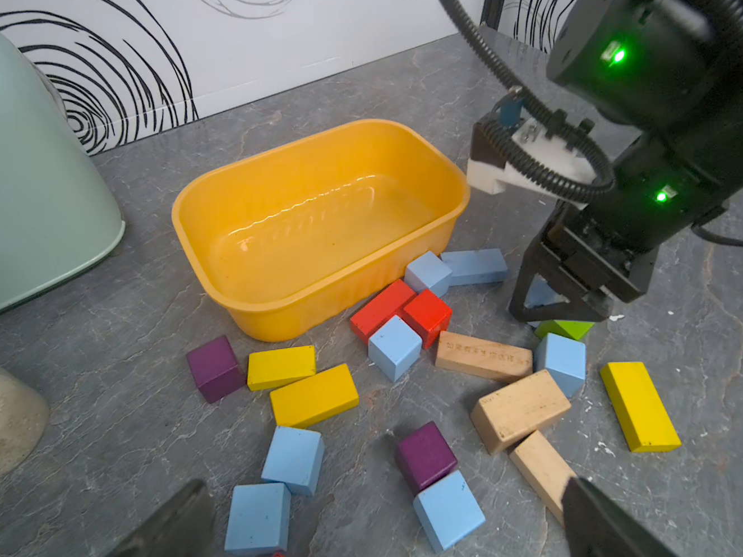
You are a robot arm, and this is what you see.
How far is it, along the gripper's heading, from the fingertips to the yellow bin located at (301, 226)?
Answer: About 30.6 cm
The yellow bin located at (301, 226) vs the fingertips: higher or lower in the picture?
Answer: Higher
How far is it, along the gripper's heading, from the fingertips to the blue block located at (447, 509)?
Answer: About 7.6 cm
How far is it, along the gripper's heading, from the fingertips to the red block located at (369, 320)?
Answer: About 20.2 cm
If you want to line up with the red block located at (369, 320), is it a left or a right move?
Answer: Left
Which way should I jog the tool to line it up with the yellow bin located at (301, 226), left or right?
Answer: Left
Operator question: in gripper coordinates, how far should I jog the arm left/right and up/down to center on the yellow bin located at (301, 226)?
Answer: Left 8.7 cm and down 4.8 cm
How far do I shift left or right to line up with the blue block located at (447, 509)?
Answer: Right 3.6 cm
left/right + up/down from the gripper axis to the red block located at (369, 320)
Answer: Left 1.4 cm and down 8.7 cm
